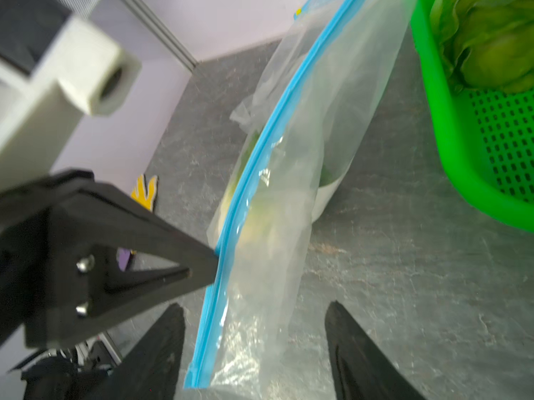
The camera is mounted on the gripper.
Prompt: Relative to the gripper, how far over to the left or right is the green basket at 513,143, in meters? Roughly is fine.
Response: Right: 0.27 m.

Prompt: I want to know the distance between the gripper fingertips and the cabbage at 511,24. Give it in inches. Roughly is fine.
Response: 12 in.

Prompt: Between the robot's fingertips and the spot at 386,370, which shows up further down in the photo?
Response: The spot at 386,370.

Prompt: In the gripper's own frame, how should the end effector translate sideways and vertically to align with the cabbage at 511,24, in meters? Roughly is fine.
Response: Right: 0.23 m, up: 0.11 m.

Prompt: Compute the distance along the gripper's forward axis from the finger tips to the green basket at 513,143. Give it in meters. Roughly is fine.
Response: 0.18 m.

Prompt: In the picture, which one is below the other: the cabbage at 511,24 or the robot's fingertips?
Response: The robot's fingertips.

